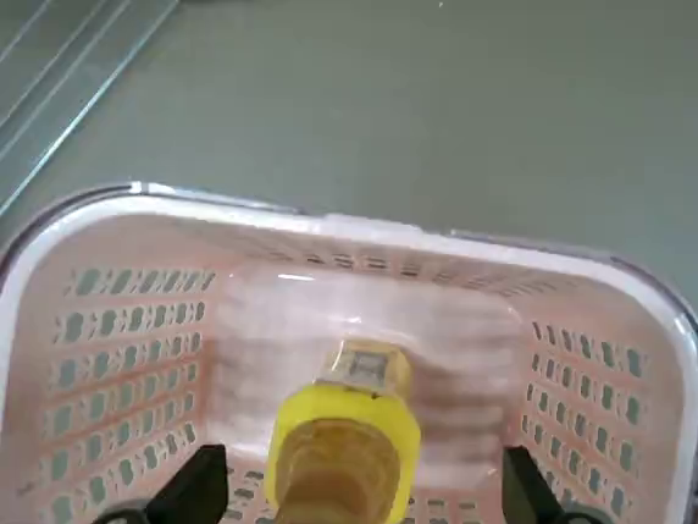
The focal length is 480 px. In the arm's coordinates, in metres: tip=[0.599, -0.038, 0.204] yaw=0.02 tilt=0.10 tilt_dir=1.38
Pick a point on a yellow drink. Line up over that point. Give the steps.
Yellow drink: at (343, 458)
Where the gripper would land: (370, 434)
Error right in the image ≈ -0.008 m
Error up in the image ≈ -0.005 m
Image right, in the arm's axes = (cos(yaw), sin(yaw)) = (cos(0.02), sin(0.02)) = (1.000, 0.020)
Image up, in the arm's axes = (-sin(yaw), cos(yaw)) = (-0.020, 1.000)
Move = error right * image right + error up * image up = -0.008 * (1.000, 0.020) + (-0.005) * (-0.020, 1.000) = (-0.008, -0.005) m
Goal = tip + move = (0.599, -0.038) + (-0.008, -0.005) = (0.591, -0.043) m
Distance to move = sqrt((-0.008)^2 + (-0.005)^2) = 0.009 m
Lined up to begin with (within 0.02 m)? 0.009 < 0.02, so yes
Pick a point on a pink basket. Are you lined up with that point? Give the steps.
Pink basket: at (610, 368)
Where the gripper would land: (370, 434)
Error right in the image ≈ 0.118 m
Error up in the image ≈ 0.014 m
Image right, in the arm's axes = (cos(yaw), sin(yaw)) = (cos(0.02), sin(0.02)) = (1.000, 0.020)
Image up, in the arm's axes = (-sin(yaw), cos(yaw)) = (-0.020, 1.000)
Move = error right * image right + error up * image up = 0.118 * (1.000, 0.020) + 0.014 * (-0.020, 1.000) = (0.118, 0.016) m
Goal = tip + move = (0.599, -0.038) + (0.118, 0.016) = (0.717, -0.022) m
Distance to move = sqrt(0.118^2 + 0.016^2) = 0.119 m
Lined up (within 0.02 m)? 0.119 >= 0.02, so no
